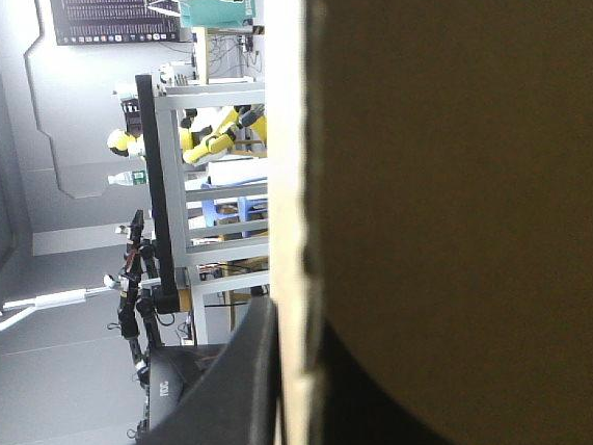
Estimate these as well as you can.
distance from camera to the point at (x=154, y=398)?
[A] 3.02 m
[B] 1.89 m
B
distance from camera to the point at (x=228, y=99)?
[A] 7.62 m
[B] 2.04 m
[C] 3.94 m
B
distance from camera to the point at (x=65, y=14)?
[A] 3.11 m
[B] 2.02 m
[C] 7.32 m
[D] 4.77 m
D
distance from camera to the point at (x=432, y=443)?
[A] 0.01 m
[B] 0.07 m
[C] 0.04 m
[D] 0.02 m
B
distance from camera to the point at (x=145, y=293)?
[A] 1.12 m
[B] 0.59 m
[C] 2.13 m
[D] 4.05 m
C
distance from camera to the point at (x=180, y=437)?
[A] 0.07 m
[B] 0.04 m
A
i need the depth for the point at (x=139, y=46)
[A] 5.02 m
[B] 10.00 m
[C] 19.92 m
A
